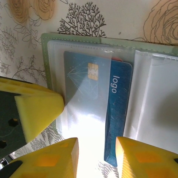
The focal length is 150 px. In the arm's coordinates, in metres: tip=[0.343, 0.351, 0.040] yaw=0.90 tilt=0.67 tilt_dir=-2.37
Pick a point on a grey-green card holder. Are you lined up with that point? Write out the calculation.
Grey-green card holder: pixel (124, 43)
Spot straight below the gripper: (115, 127)
Error right in the image ≈ 0.004 m
Error up in the image ≈ 0.061 m
Image right, in the arm's axes = (cos(yaw), sin(yaw)) = (cos(0.90), sin(0.90)) = (0.622, 0.783)
Image up, in the arm's axes = (-sin(yaw), cos(yaw)) = (-0.783, 0.622)
Move = error right × image right + error up × image up = 0.004 × (0.622, 0.783) + 0.061 × (-0.783, 0.622) = (-0.045, 0.041) m
Target = tip + move = (0.343, 0.351) + (-0.045, 0.041) = (0.298, 0.392) m
Length of the move = √((-0.045)² + 0.041²) = 0.061 m
Lined up (within 0.02 m)? 0.061 ≥ 0.02, so no
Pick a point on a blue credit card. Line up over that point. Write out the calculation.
Blue credit card: pixel (118, 104)
Spot straight below the gripper: (115, 127)
Error right in the image ≈ 0.003 m
Error up in the image ≈ 0.020 m
Image right, in the arm's axes = (cos(yaw), sin(yaw)) = (cos(0.90), sin(0.90)) = (0.622, 0.783)
Image up, in the arm's axes = (-sin(yaw), cos(yaw)) = (-0.783, 0.622)
Move = error right × image right + error up × image up = 0.003 × (0.622, 0.783) + 0.020 × (-0.783, 0.622) = (-0.014, 0.015) m
Target = tip + move = (0.343, 0.351) + (-0.014, 0.015) = (0.329, 0.366) m
Length of the move = √((-0.014)² + 0.015²) = 0.021 m
Lined up before the move (within 0.02 m)? 0.021 ≥ 0.02, so no
